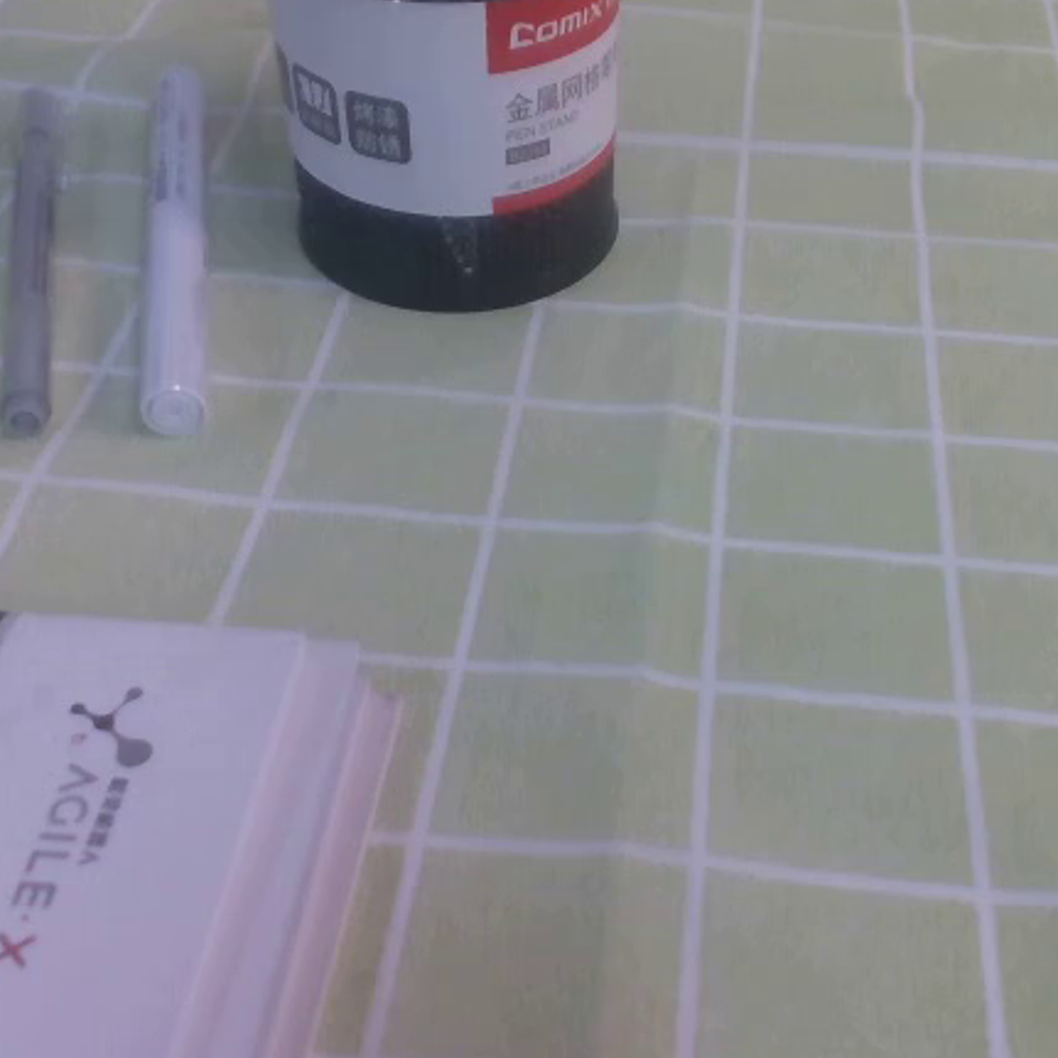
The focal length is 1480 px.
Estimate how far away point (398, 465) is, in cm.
32.0
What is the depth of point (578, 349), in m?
0.351
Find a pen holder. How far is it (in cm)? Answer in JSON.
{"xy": [447, 123], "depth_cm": 32.6}
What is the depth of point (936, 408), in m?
0.339
